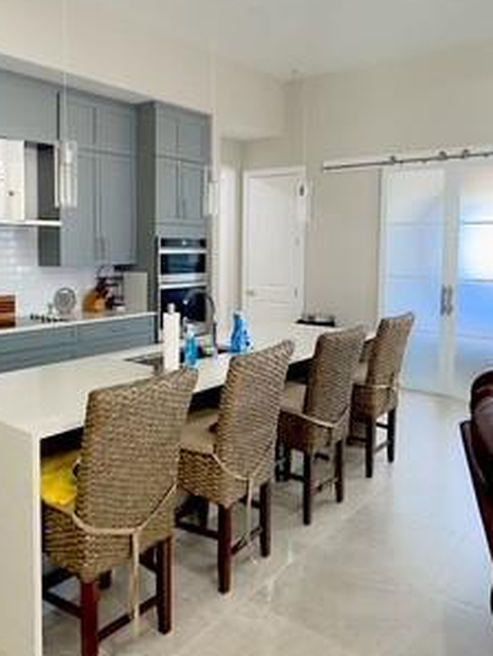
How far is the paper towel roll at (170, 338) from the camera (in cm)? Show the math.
Edges: (169, 305), (172, 371)
Physical size ≈ 30.7 cm
Apparent size = √((172 − 169)² + (371 − 305)²) = 66 px
Focal length ≈ 590 px
Distance from the camera = focal length × physical size ÷ apparent size = 590 × 30.7 ÷ 66 = 274.4 cm
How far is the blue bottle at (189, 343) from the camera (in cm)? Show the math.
Edges: (191, 325), (191, 367)
Physical size ≈ 21.5 cm
Apparent size = 367 − 325 = 42 px
Distance from the camera = focal length × physical size ÷ apparent size = 590 × 21.5 ÷ 42 = 302.0 cm
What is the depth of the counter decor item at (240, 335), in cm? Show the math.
Edges: (237, 310), (237, 354)
Physical size ≈ 24.4 cm
Apparent size = 354 − 310 = 44 px
Distance from the camera = focal length × physical size ÷ apparent size = 590 × 24.4 ÷ 44 = 327.2 cm
